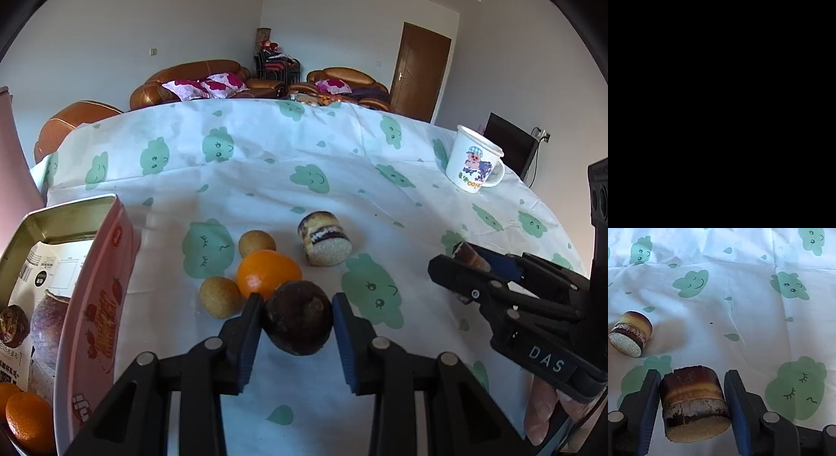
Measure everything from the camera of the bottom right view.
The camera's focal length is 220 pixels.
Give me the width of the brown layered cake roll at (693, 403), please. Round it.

Around 3 cm

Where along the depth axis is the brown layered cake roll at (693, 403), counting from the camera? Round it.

Around 9 cm

